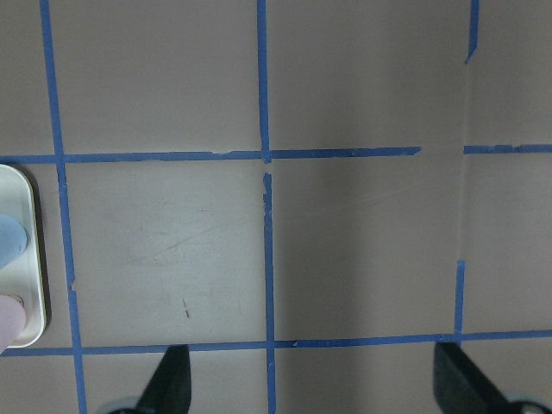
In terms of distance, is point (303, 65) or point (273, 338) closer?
point (303, 65)

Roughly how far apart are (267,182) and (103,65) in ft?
0.750

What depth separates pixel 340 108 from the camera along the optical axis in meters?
0.469

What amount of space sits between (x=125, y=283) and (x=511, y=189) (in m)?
0.488

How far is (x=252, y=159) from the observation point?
0.474 m

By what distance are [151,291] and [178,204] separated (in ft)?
0.373

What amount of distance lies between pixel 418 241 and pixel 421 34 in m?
0.244

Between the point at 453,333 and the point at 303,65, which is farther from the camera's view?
the point at 453,333

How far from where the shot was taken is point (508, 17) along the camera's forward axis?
460mm

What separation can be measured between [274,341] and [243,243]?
0.437ft

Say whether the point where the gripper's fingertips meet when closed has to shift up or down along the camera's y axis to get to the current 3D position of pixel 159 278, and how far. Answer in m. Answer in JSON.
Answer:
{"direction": "down", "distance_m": 0.028}

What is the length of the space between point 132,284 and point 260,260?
0.160 m

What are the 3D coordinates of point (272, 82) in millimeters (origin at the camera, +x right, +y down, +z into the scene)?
(-7, -146, 462)

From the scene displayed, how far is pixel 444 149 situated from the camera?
1.573ft

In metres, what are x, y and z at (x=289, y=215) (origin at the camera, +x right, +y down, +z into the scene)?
(0.013, 0.008, 0.485)

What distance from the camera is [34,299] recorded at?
485 millimetres

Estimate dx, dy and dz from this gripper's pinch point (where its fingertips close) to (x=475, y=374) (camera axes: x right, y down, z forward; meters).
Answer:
(0.047, -0.008, -0.040)

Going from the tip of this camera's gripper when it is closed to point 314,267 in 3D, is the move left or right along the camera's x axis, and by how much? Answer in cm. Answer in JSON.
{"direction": "right", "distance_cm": 3.2}

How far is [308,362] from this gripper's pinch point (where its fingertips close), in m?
0.380

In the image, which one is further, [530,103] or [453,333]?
[453,333]

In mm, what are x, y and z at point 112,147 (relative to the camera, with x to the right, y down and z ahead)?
(-194, -71, 467)

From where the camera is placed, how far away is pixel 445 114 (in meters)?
0.474

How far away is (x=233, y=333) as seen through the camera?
50.5 centimetres

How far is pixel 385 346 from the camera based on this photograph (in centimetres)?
51.3

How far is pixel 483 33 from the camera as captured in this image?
0.462m
